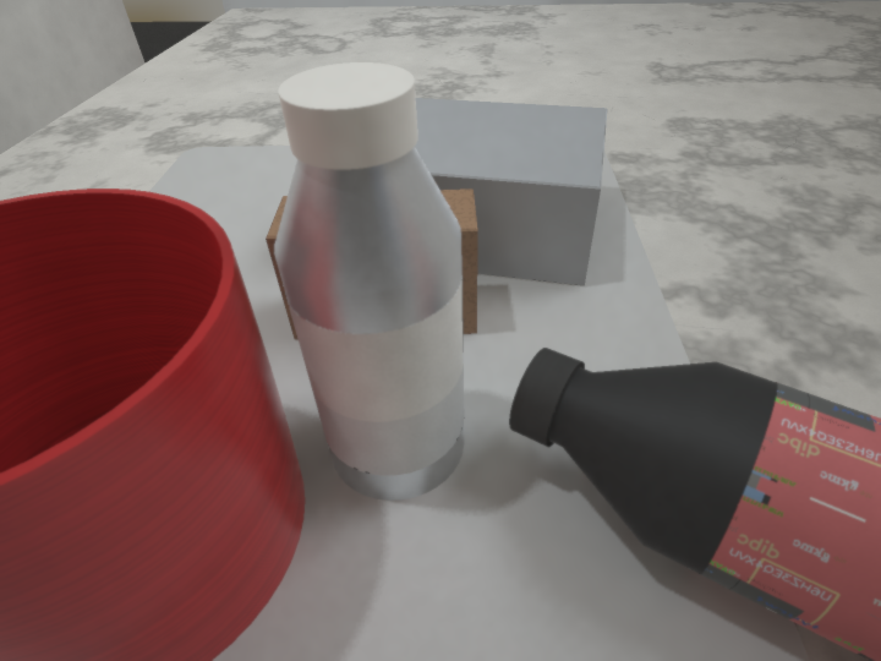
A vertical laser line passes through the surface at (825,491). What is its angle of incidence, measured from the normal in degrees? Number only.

31

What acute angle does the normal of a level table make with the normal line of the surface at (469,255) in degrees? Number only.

90

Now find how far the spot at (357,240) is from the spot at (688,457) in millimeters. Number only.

97

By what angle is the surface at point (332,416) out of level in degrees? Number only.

90

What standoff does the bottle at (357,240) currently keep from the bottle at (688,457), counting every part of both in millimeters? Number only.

17

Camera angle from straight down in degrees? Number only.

48

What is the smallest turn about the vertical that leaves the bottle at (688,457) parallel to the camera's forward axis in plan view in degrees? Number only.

55

